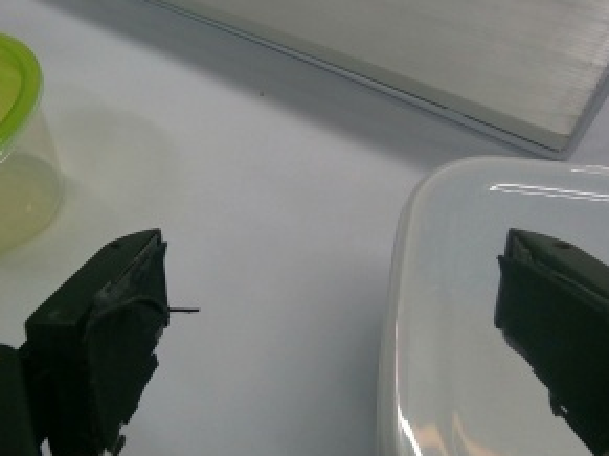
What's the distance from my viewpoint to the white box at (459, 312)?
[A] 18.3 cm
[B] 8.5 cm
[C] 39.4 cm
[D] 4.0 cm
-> A
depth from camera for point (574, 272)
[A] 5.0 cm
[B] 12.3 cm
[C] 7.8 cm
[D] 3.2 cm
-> C
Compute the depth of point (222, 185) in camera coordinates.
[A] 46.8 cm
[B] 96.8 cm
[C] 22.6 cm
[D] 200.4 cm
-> C
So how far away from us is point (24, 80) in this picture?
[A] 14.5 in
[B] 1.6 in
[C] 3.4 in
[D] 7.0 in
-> D
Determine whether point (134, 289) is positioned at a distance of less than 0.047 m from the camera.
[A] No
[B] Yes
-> A
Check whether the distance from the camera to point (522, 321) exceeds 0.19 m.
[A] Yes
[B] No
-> B
